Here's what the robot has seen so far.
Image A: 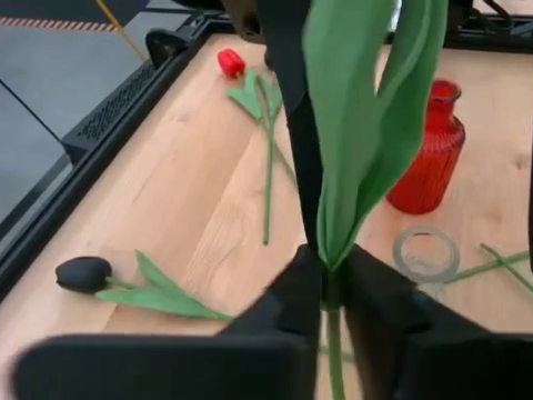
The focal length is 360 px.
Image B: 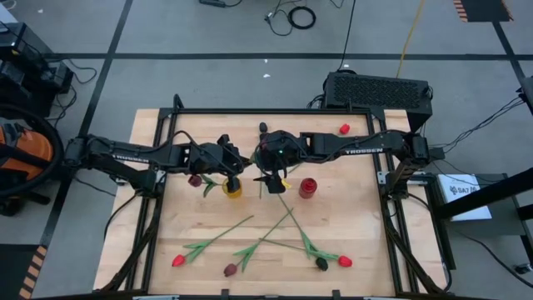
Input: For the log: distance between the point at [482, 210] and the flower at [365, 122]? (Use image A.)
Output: 12.5 inches.
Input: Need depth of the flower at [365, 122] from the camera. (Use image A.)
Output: 3.2 inches.
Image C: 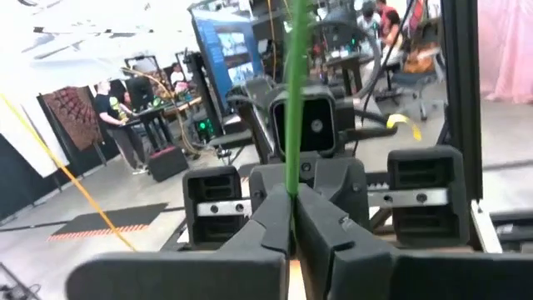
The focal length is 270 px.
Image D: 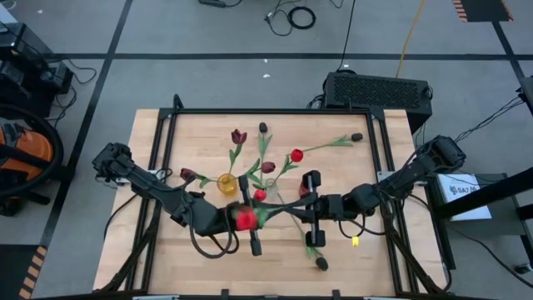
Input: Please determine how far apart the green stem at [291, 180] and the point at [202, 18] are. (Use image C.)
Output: 43.8 inches.
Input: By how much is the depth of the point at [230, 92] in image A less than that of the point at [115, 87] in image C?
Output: 150.2 inches.
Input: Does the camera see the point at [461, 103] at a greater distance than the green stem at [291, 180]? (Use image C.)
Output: Yes.
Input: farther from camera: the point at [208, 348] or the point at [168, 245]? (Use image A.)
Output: The point at [168, 245].
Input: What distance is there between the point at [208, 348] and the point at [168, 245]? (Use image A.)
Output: 13.7 inches.
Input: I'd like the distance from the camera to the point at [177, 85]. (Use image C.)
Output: 195.7 inches.
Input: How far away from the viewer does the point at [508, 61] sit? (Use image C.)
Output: 112.1 inches.
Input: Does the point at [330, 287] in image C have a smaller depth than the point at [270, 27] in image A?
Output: Yes.
